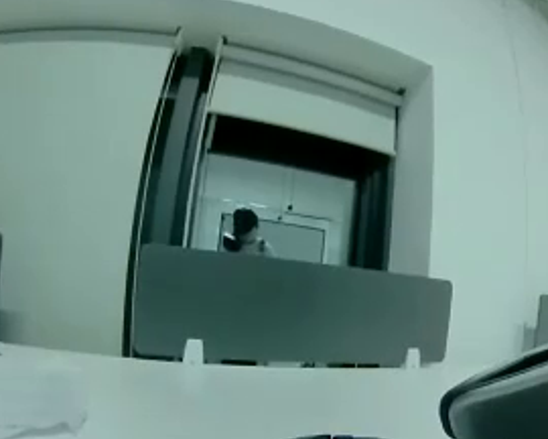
Q1. Quick one: depth of the point at (210, 216)?
[1] 31.6 inches
[2] 52.6 inches
[3] 87.4 inches
[4] 19.0 inches
A1. 2

Q2. Let me know the depth of the point at (141, 116).
[1] 3.8 inches
[2] 8.2 inches
[3] 38.2 inches
[4] 17.7 inches
A2. 3

Q3. What's the depth of the point at (392, 387) in this frame?
[1] 21.5 inches
[2] 13.2 inches
A3. 1

Q4. Tell me if the point at (289, 240) is beyond 20 inches from the camera.
[1] Yes
[2] No
A4. 1

Q5. Give the depth of the point at (419, 153) relative to the camera.
[1] 23.2 inches
[2] 40.7 inches
[3] 13.3 inches
[4] 7.6 inches
A5. 2

Q6. The point at (321, 275) or the point at (542, 102): which one is nearer the camera?
[1] the point at (542, 102)
[2] the point at (321, 275)
A6. 2

